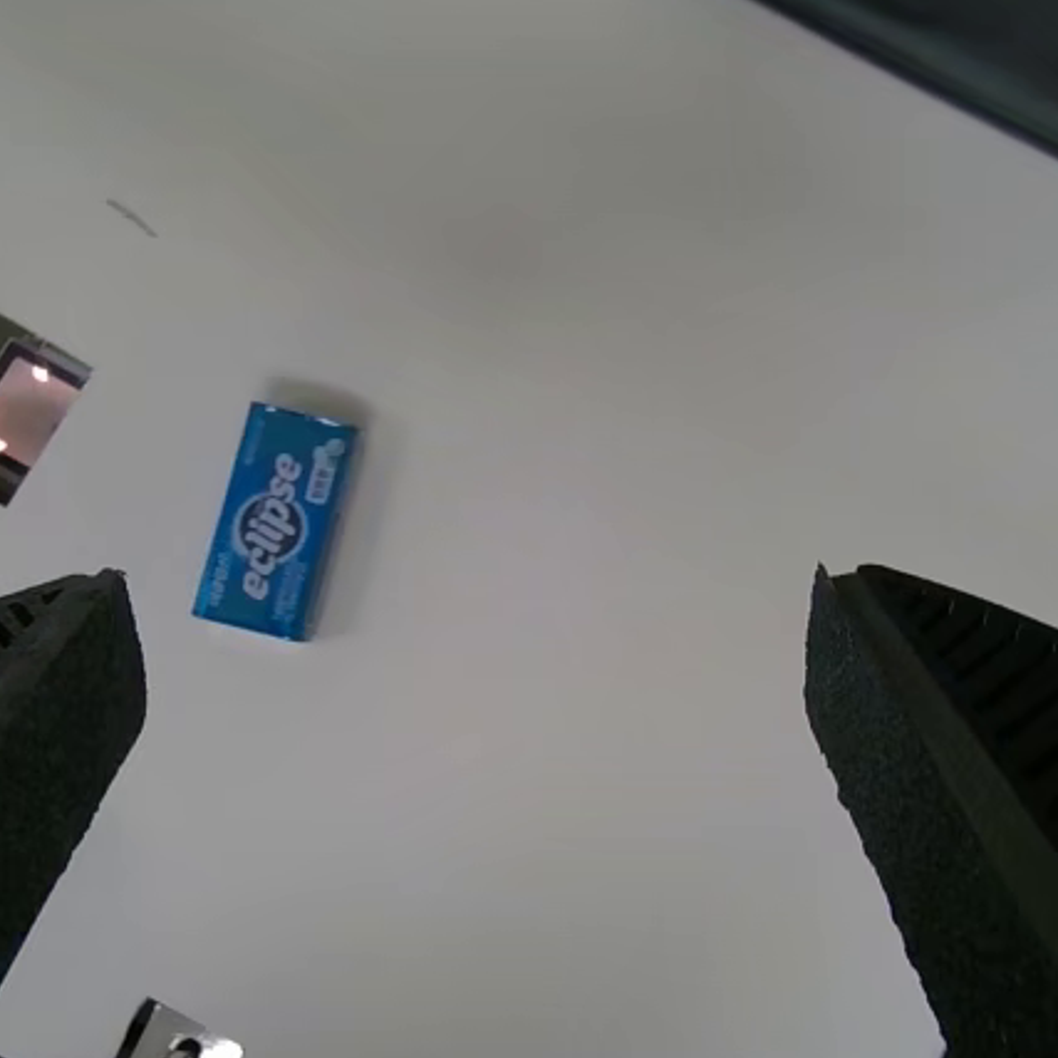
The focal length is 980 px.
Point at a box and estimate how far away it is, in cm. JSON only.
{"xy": [276, 521], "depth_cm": 33.2}
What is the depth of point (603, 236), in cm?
37.2
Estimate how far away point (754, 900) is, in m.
0.346
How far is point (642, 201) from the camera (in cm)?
37.4
